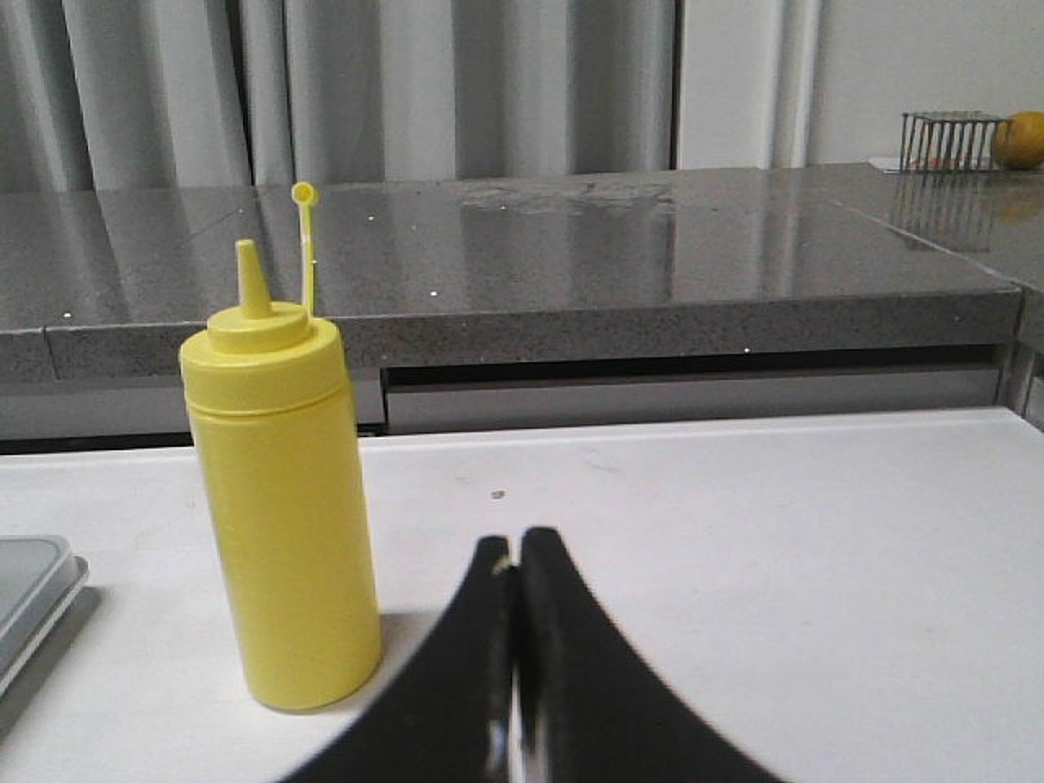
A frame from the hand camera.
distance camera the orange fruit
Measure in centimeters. In camera coordinates, the orange fruit has a depth of 101.0 centimeters.
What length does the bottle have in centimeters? The longest side of the bottle is approximately 20.0 centimeters.
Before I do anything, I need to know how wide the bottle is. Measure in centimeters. To grasp the bottle, the gripper must open about 6.0 centimeters.
